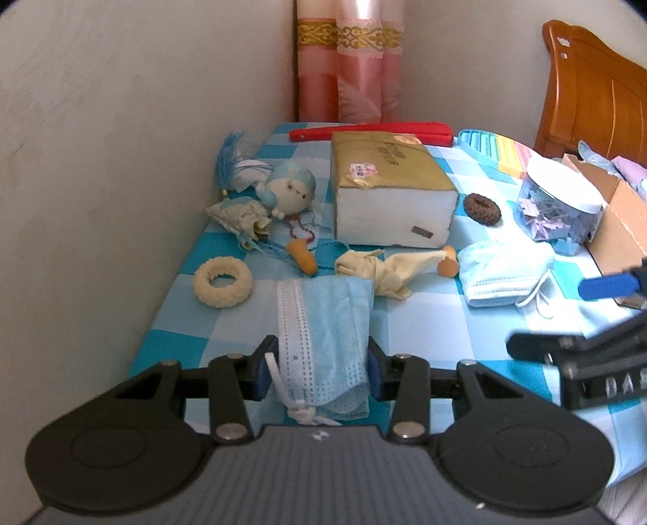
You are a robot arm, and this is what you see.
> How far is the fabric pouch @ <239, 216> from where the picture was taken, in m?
0.244 m or so.
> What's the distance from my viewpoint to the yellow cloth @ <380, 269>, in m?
Maybe 0.193 m.
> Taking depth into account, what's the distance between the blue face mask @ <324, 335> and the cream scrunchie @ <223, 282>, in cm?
roughly 11.4 cm
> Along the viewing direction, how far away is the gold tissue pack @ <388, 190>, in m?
Roughly 0.210 m from the viewpoint.
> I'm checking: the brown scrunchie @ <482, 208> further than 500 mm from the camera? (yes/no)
No
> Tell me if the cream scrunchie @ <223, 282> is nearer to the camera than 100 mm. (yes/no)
No
